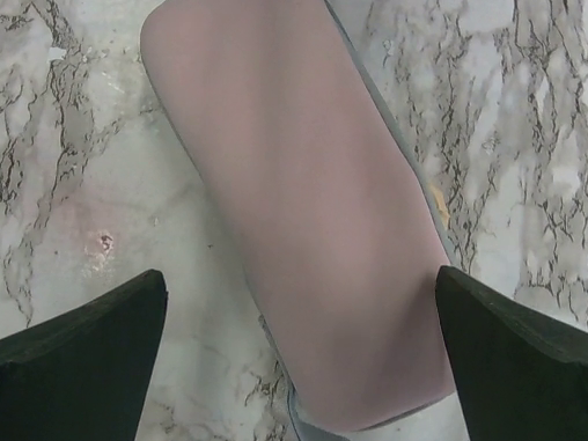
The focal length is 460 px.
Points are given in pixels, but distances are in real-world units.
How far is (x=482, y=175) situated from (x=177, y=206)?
146 millimetres

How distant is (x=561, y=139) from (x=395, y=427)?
167 mm

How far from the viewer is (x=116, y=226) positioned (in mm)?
201

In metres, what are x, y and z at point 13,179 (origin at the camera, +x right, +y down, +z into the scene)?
(-0.118, -0.017, 0.196)

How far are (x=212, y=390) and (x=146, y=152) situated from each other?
110 millimetres

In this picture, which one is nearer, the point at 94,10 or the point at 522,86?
the point at 94,10

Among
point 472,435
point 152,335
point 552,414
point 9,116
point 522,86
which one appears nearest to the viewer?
point 552,414

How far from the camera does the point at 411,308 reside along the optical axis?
0.15 metres

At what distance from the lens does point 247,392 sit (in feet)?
0.69

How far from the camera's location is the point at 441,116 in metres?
0.22

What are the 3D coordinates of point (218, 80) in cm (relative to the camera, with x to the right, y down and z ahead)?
(-2.5, -4.7, 15.2)

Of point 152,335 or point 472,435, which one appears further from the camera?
point 152,335

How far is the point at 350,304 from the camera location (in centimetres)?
14.8

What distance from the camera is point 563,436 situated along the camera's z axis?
7.0 centimetres

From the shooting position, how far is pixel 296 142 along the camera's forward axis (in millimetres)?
151

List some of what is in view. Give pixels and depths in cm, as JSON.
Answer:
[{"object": "umbrella", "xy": [303, 195], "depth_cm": 15.0}]

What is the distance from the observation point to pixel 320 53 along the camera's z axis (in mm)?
154

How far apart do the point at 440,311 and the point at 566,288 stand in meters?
0.13
